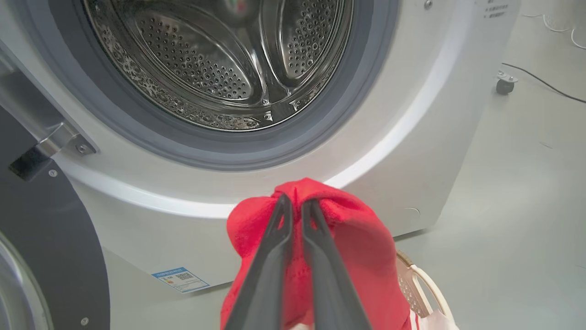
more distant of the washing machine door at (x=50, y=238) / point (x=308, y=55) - Point (x=308, y=55).
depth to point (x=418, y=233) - 542 mm.
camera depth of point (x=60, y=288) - 188 mm.
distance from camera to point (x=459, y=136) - 304 mm.
